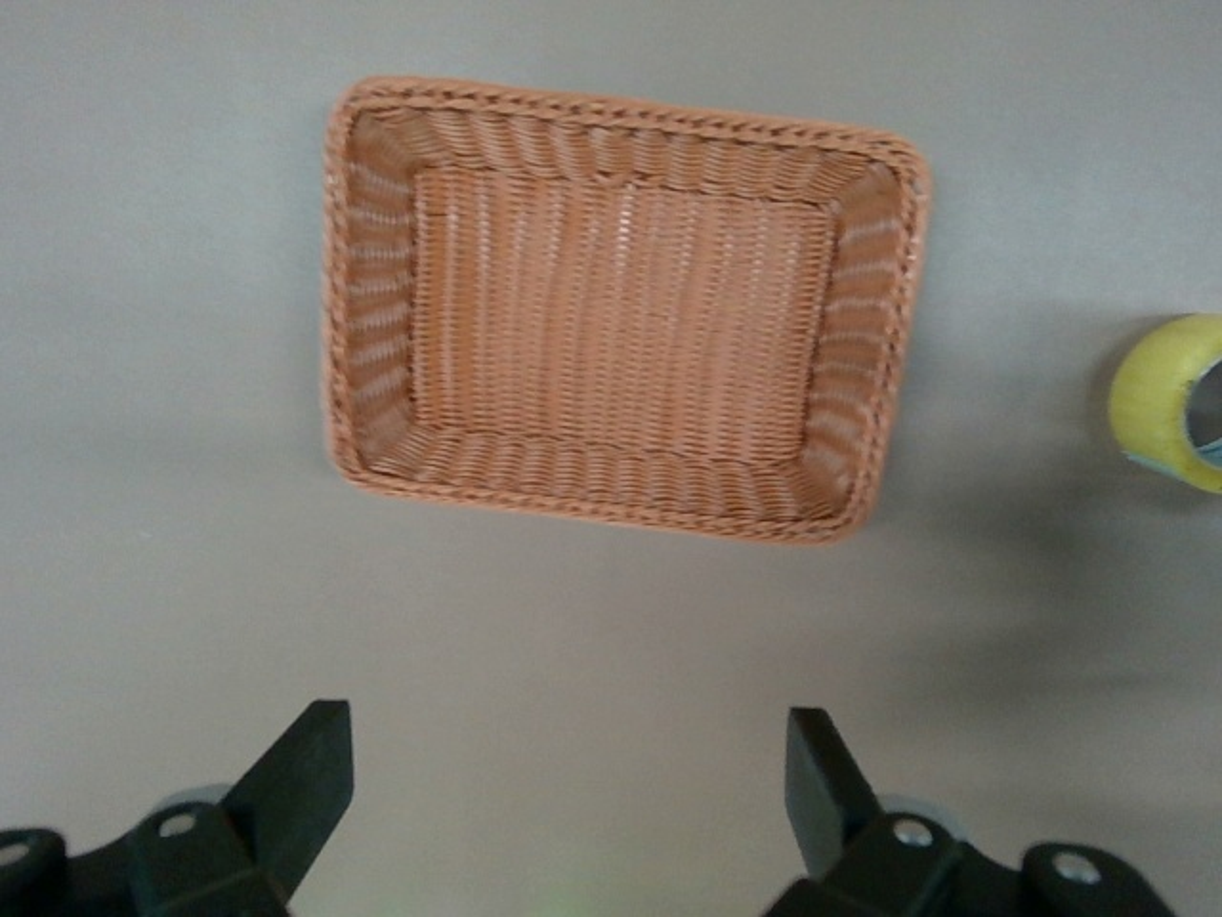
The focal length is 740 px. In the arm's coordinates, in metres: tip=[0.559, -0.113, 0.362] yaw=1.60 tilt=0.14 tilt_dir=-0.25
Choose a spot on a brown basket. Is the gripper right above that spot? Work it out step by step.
Brown basket: pixel (613, 310)
Spot straight below the gripper: (621, 441)
Offset right in the image ≈ -0.004 m
Offset up in the image ≈ 0.090 m
Image right, in the arm's axes = (cos(yaw), sin(yaw)) = (cos(1.60), sin(1.60)) = (-0.029, 1.000)
Image up, in the arm's axes = (-sin(yaw), cos(yaw)) = (-1.000, -0.029)
Move = offset right × image right + offset up × image up = -0.004 × (-0.029, 1.000) + 0.090 × (-1.000, -0.029) = (-0.090, -0.007) m
New position = tip + move = (0.559, -0.113) + (-0.090, -0.007) = (0.469, -0.120) m
Distance to move = √((-0.090)² + (-0.007)²) = 0.090 m
Lined up (within 0.02 m)? 0.090 ≥ 0.02, so no
